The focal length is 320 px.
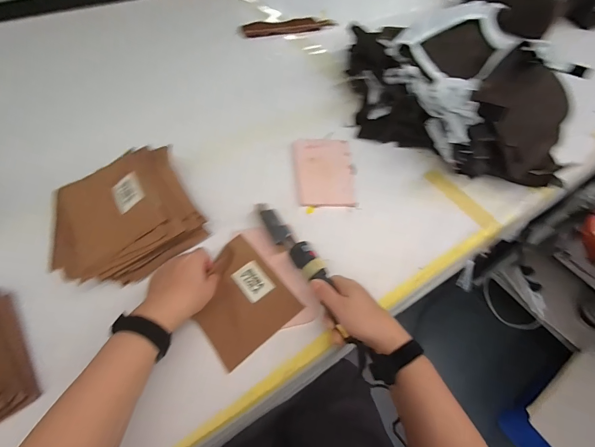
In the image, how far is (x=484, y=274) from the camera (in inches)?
48.91

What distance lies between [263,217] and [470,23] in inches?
26.32

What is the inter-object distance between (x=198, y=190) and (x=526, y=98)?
694mm

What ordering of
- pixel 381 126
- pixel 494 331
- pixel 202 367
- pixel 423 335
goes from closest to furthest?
pixel 202 367
pixel 381 126
pixel 494 331
pixel 423 335

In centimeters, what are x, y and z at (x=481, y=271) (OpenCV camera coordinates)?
(72.6, 19.0, 124.5)

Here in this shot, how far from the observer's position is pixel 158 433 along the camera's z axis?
392 millimetres

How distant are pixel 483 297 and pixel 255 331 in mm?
1157

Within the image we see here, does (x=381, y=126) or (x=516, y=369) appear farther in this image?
(x=516, y=369)

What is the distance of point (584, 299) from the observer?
1127mm

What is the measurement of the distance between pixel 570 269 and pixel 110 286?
145.1 cm

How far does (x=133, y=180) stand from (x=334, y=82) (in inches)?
23.10

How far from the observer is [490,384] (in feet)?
4.175

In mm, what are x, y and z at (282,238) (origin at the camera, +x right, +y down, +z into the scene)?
(-25, 24, 516)

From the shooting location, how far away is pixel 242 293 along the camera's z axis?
0.482m

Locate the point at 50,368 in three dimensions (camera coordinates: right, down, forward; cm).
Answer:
(-33.9, 19.8, 43.2)

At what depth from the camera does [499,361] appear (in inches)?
49.22

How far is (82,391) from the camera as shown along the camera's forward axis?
296mm

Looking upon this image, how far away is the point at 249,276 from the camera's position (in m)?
0.496

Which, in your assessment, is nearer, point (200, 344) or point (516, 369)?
point (200, 344)

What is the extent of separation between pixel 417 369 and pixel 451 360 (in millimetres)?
1199

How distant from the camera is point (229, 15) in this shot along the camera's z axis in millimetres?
1104

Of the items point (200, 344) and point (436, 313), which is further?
point (436, 313)

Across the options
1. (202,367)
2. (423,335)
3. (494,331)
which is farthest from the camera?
(423,335)
